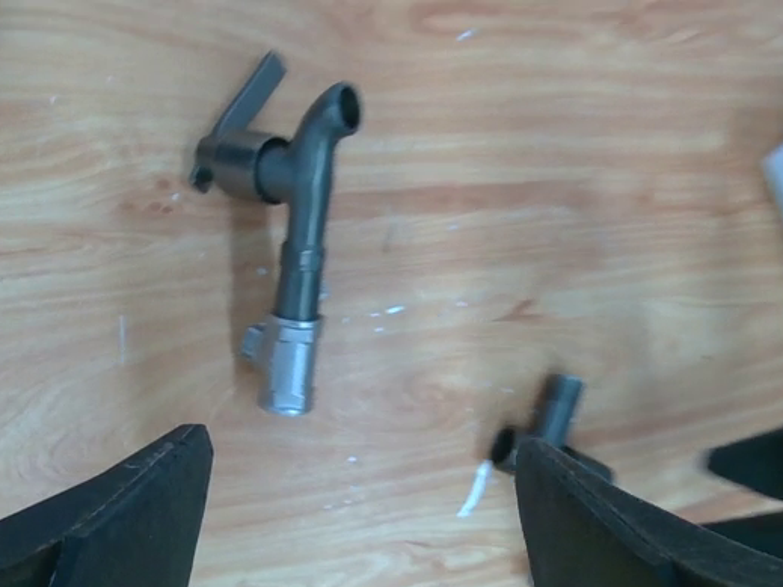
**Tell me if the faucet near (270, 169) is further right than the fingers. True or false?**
False.

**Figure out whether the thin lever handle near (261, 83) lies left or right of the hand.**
left

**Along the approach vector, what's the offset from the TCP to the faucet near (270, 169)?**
14.9 cm or so.

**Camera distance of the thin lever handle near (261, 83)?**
The thin lever handle near (261, 83) sits about 30.6 cm away.

